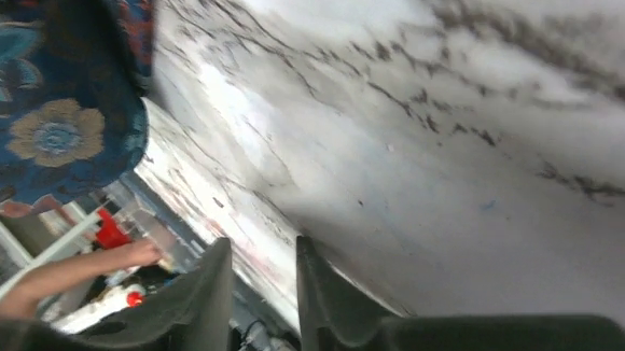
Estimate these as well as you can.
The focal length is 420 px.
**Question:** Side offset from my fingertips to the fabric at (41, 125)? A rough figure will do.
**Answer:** 6 cm left

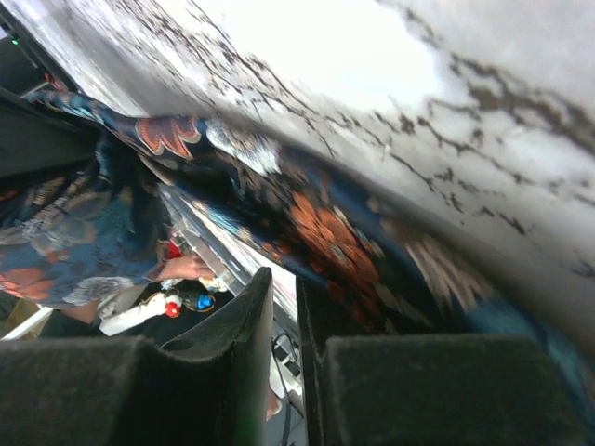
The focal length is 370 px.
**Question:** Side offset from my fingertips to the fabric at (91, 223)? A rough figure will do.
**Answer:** 7 cm left

